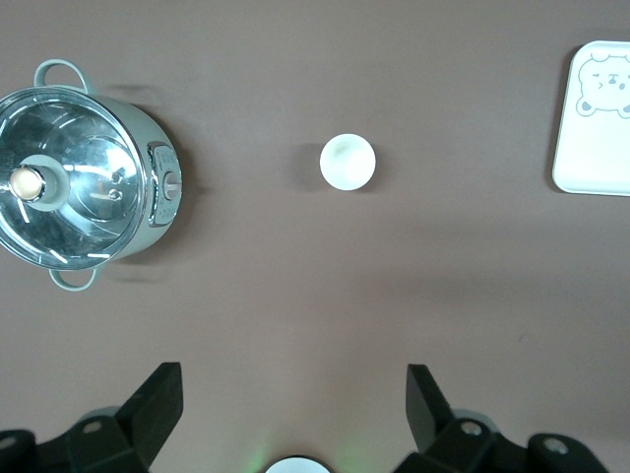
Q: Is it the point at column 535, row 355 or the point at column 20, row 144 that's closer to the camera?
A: The point at column 20, row 144.
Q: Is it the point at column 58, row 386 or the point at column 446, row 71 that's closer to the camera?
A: The point at column 446, row 71.
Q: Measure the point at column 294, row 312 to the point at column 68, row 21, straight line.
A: 0.587 meters.
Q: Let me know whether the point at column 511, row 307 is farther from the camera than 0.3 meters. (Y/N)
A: Y.
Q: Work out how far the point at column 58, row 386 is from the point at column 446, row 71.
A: 0.874 meters.
